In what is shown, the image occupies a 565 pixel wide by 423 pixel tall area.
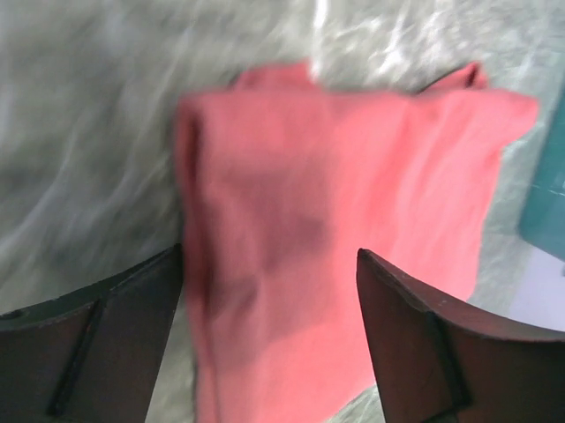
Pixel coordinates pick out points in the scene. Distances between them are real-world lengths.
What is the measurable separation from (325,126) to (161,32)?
0.074 meters

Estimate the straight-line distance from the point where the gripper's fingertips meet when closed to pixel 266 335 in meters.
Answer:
0.046

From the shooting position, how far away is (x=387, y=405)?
10.3 centimetres

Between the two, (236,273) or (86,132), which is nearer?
(86,132)

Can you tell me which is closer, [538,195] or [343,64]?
[343,64]

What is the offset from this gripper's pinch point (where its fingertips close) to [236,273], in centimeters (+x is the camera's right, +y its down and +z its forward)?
(-1.4, 0.8, 0.0)

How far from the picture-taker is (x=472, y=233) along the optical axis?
30.0 centimetres

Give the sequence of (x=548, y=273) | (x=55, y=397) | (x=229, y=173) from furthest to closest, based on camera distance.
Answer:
(x=548, y=273) → (x=229, y=173) → (x=55, y=397)

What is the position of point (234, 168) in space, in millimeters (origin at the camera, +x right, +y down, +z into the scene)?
(-18, -17, 134)

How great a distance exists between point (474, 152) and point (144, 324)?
24.1cm

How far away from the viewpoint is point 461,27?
9.01 inches

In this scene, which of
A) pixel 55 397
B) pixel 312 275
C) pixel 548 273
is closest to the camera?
pixel 55 397

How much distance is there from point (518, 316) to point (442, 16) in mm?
680

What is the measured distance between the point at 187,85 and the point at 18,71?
0.051 metres

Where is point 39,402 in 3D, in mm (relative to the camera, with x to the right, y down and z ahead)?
(-47, 37, 67)

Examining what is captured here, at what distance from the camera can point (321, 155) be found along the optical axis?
15.7 centimetres

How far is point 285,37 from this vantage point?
14.7 cm

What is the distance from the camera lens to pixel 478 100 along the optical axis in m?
0.218

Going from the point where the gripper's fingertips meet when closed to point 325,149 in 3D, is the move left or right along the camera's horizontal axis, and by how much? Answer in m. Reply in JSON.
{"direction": "right", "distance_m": 0.026}

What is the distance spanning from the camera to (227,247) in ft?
0.469

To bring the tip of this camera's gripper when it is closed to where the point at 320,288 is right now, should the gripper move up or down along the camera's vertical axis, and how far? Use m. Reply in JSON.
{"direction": "down", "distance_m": 0.022}

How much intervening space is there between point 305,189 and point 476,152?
6.32 inches

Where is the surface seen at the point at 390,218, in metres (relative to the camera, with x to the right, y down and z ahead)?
(0.065, 0.003, 0.206)

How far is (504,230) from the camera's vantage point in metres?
0.457

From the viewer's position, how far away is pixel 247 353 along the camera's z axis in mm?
165

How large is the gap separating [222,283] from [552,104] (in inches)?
18.00
